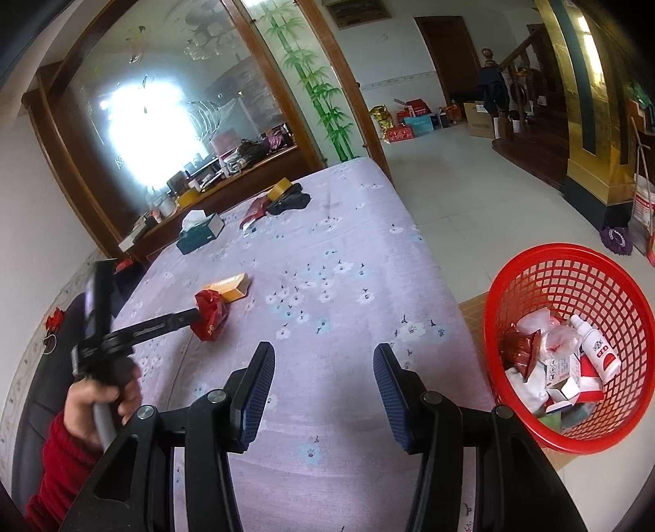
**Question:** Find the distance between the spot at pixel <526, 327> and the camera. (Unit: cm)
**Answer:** 20.5

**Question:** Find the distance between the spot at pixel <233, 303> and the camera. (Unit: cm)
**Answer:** 39.3

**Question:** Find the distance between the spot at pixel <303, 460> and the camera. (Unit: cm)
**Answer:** 17.3

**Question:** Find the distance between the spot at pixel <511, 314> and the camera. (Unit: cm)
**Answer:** 20.8

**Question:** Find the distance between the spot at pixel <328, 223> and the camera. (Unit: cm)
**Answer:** 45.9

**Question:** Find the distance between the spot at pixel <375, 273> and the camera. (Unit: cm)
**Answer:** 30.9

